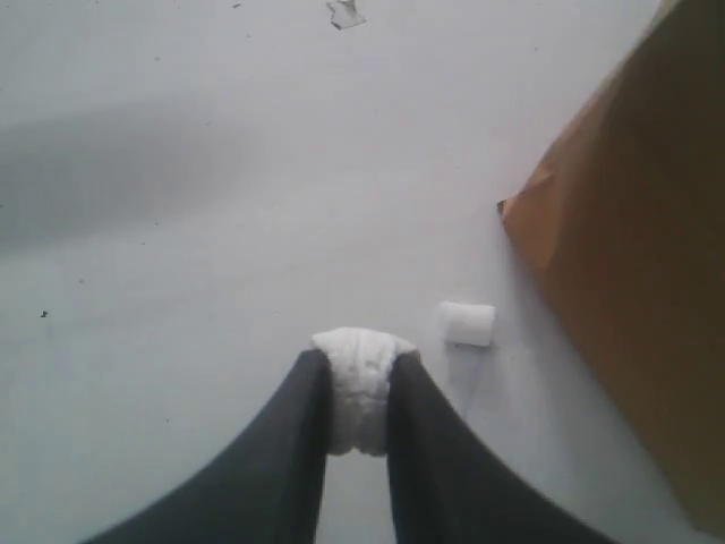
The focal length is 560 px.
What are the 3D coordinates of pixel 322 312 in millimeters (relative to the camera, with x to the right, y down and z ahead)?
(-22, 35, 310)

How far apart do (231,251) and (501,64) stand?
0.208 metres

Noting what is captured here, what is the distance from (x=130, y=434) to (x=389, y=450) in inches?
8.73

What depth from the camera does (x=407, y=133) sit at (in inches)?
13.49

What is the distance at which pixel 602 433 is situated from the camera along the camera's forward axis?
0.307 m

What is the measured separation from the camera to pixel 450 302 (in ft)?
1.041

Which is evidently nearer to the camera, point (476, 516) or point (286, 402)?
point (476, 516)

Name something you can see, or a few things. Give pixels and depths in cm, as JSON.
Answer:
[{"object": "white scrap", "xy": [360, 350], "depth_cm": 12.2}]

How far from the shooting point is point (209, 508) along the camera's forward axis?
0.064 metres

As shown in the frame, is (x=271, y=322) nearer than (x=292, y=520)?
No

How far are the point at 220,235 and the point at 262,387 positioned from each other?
0.088 meters

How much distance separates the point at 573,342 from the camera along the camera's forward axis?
1.038ft

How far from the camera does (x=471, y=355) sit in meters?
0.311

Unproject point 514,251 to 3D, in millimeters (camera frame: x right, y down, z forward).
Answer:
(90, 1, 329)

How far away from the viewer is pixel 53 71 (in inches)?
13.10

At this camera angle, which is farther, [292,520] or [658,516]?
[658,516]

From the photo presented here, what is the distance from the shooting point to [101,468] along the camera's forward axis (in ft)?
0.921

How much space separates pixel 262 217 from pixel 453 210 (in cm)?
11.3
